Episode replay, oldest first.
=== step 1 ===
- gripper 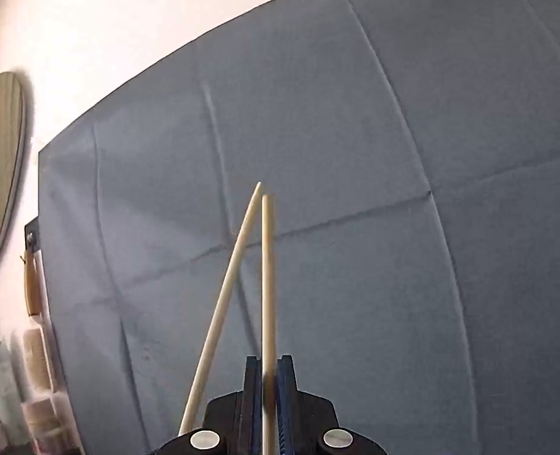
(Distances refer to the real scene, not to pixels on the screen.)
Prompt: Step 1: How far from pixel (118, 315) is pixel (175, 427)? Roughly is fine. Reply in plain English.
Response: 165 mm

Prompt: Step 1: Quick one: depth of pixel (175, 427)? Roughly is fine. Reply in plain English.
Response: I'd say 391 mm.

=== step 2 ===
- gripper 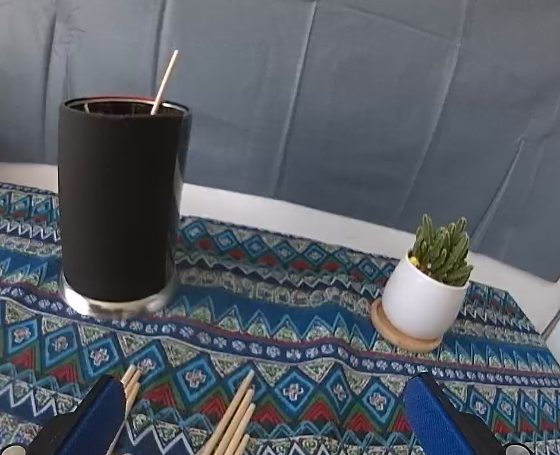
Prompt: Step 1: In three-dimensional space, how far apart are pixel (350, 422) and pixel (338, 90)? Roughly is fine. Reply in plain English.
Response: Roughly 334 mm.

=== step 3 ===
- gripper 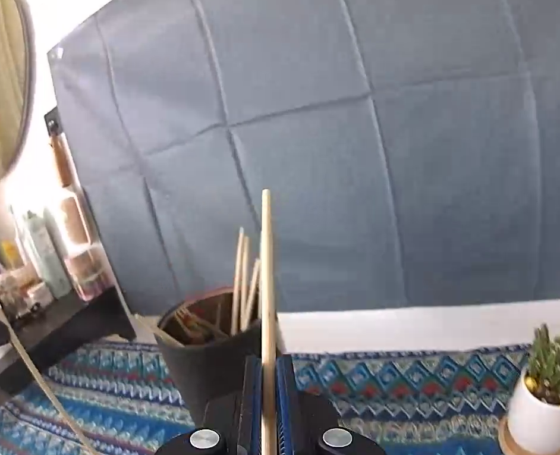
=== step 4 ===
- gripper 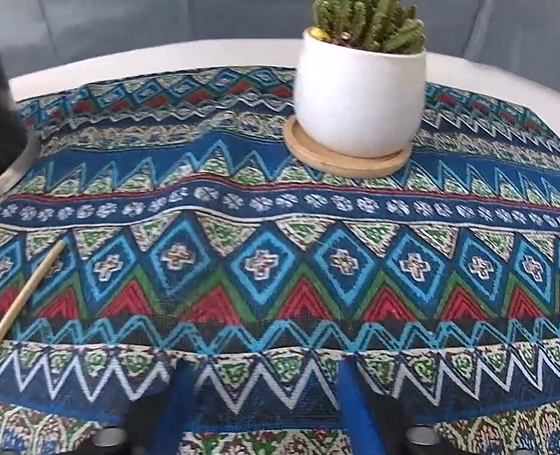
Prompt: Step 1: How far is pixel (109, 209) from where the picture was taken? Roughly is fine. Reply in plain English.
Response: Looks like 471 mm.

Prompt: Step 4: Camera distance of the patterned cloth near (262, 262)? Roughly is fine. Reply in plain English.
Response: About 162 mm from the camera.

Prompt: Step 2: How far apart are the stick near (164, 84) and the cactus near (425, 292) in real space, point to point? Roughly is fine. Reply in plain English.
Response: My estimate is 295 mm.

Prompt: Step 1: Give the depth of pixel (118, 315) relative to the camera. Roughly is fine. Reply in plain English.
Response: Pixel (118, 315) sits about 445 mm away.

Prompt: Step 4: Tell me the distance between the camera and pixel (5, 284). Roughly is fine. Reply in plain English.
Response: It's roughly 149 mm from the lens.

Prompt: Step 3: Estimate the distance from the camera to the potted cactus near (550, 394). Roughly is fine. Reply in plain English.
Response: 215 mm, roughly.

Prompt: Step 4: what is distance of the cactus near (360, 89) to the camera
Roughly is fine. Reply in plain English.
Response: Maybe 177 mm.

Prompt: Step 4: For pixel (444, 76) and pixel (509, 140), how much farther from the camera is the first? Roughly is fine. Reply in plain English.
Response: Roughly 140 mm farther from the camera.

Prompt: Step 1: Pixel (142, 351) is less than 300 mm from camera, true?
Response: nope

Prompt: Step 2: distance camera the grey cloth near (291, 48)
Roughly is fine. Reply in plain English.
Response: Its depth is about 463 mm.

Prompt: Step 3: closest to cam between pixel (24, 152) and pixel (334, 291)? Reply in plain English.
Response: Pixel (334, 291) is nearer the lens.

